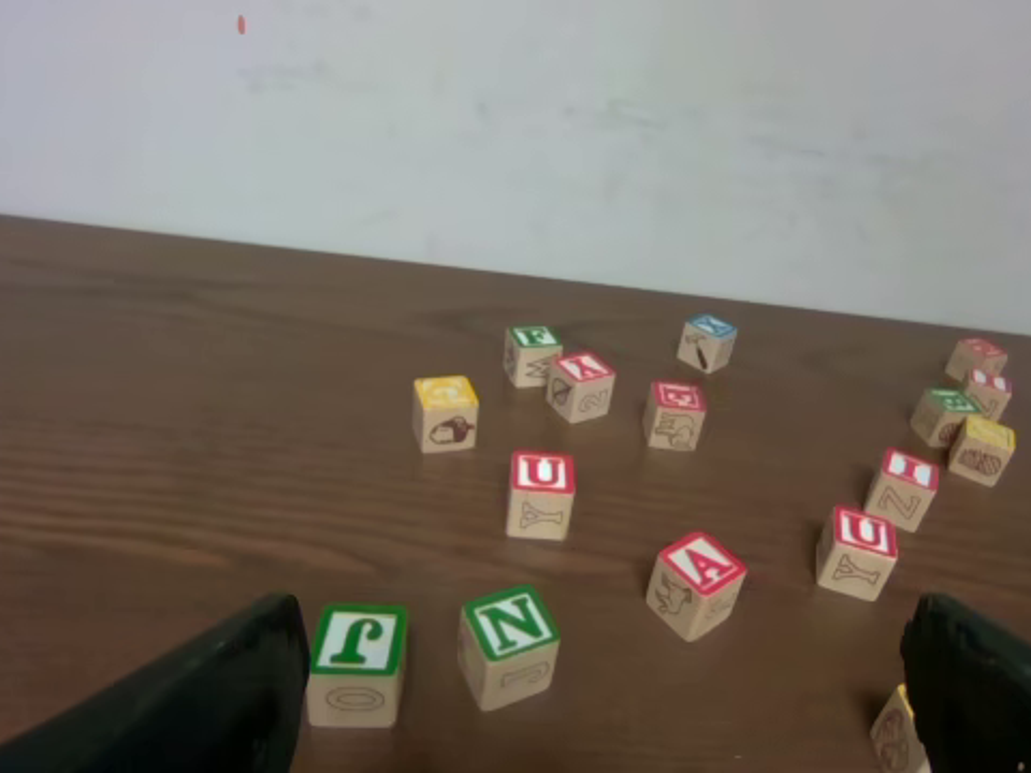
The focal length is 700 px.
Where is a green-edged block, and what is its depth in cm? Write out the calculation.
Position in the image: (359, 643)
Endpoints: (357, 673), (360, 606)
Span in the image = √((360 - 357)² + (673 - 606)²) = 67 px
Actual span ≈ 2.5 cm
Distance = focal length · actual span / span in the image = 700 · 2.5 / 67 = 26.1 cm
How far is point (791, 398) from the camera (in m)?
0.504
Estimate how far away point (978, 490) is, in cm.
44.3
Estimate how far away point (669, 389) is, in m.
0.427
